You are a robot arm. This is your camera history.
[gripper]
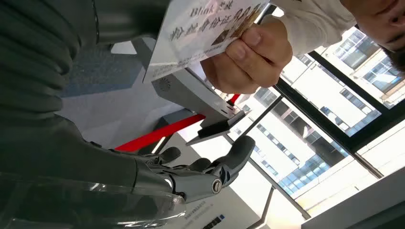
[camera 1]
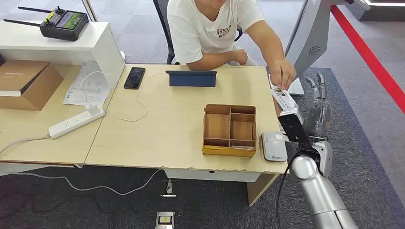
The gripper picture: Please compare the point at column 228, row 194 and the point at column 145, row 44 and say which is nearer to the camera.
the point at column 145, row 44

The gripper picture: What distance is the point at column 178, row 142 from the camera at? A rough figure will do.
292cm

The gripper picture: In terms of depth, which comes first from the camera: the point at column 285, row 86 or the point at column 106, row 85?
the point at column 106, row 85

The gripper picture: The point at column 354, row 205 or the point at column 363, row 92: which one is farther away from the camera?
the point at column 354, row 205

